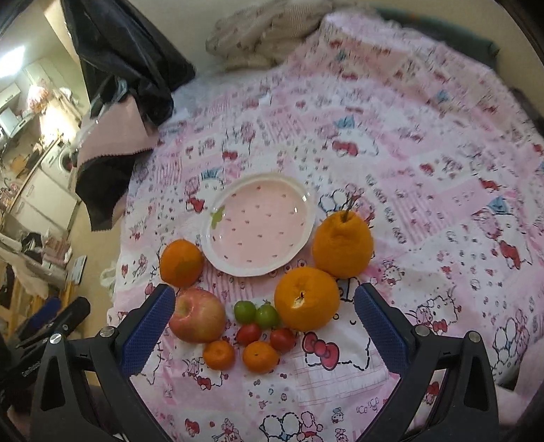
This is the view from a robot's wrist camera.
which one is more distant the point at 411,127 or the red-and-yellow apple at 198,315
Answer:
the point at 411,127
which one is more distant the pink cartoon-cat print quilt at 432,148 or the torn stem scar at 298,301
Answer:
the pink cartoon-cat print quilt
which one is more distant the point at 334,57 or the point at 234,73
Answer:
the point at 234,73
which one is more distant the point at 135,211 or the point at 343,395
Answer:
the point at 135,211
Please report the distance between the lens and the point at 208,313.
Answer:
roughly 25.6 centimetres
